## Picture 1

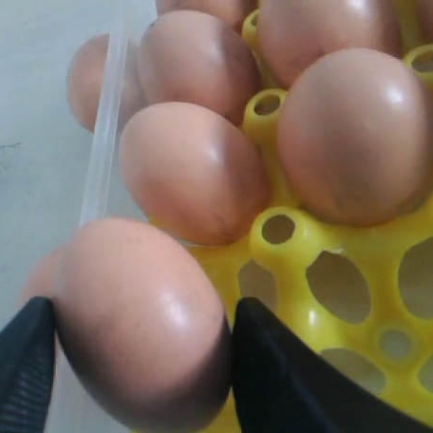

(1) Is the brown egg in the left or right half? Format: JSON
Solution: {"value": "left"}
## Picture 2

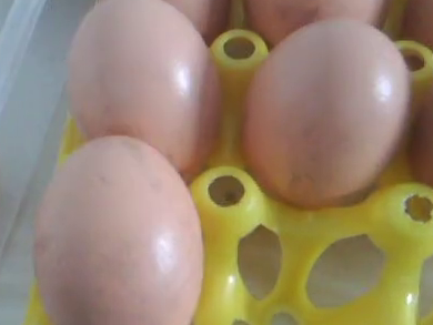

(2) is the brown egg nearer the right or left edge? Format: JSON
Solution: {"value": "right"}
